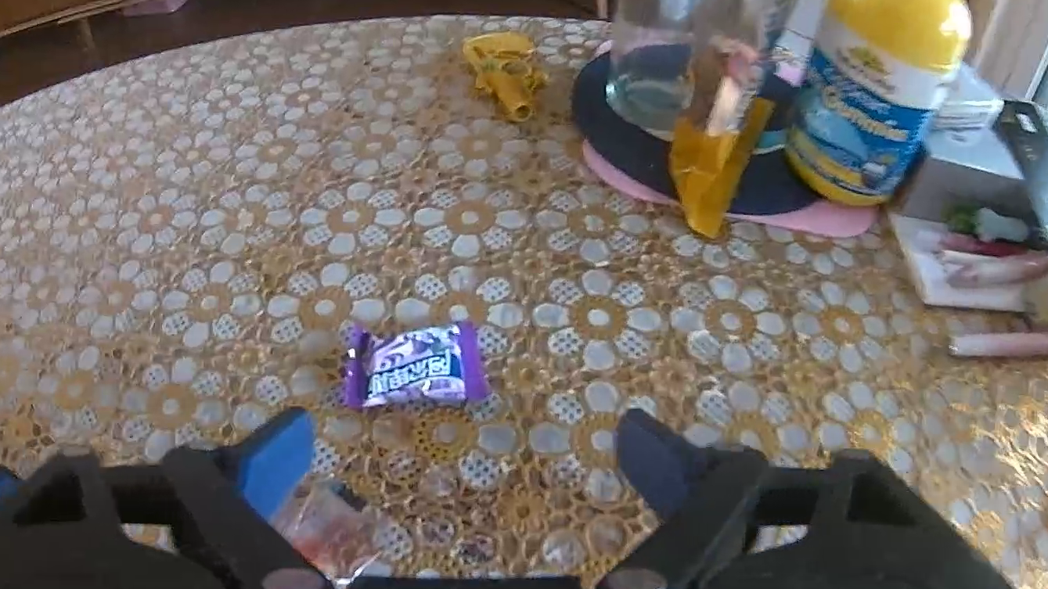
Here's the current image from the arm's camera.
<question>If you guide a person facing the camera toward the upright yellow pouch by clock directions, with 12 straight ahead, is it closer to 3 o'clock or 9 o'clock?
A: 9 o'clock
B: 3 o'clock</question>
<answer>A: 9 o'clock</answer>
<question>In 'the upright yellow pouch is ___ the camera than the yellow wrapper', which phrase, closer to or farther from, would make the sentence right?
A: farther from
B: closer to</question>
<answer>B: closer to</answer>
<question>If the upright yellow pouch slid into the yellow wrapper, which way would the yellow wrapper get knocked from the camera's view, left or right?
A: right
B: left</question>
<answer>B: left</answer>
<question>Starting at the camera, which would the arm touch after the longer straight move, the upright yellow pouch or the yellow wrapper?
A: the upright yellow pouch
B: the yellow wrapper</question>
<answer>B: the yellow wrapper</answer>
